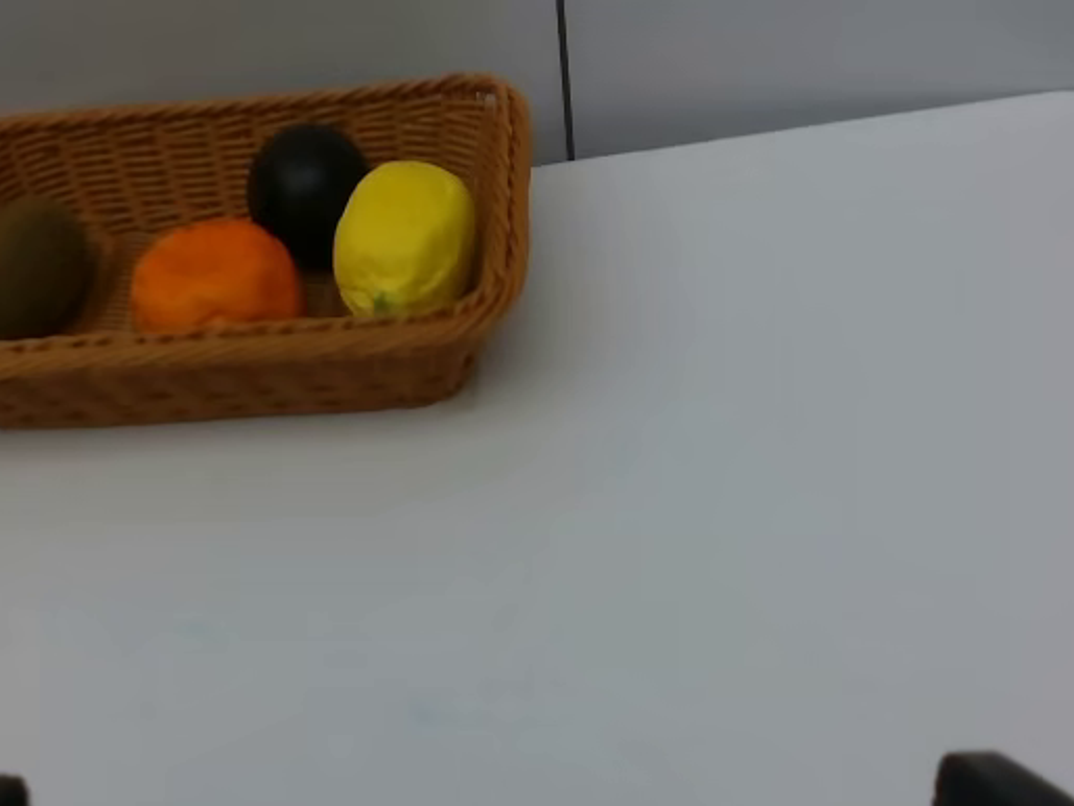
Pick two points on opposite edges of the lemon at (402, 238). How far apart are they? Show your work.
Physical size ≈ 6.1 cm
Edge pixels: (335, 238), (475, 238)
Size in pixels = 475 - 335 = 140 px
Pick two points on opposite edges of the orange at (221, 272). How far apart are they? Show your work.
Physical size ≈ 7.0 cm
Edge pixels: (132, 283), (292, 264)
Size in pixels = √((292 - 132)² + (283 - 264)²) = 161 px
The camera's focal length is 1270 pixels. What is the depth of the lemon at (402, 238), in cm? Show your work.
Distance from the camera = focal length · physical size / size in pixels = 1270 · 6.1 / 140 = 55.3 cm
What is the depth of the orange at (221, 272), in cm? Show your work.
Distance from the camera = focal length · physical size / size in pixels = 1270 · 7.0 / 161 = 55.2 cm
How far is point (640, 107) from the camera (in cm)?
70.6
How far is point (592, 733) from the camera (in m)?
0.43
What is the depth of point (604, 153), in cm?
72.9
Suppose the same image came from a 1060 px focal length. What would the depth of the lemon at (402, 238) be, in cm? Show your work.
Distance from the camera = focal length · physical size / size in pixels = 1060 · 6.1 / 140 = 46.2 cm
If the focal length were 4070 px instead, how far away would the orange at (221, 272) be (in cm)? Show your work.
Distance from the camera = focal length · physical size / size in pixels = 4070 · 7.0 / 161 = 177.0 cm
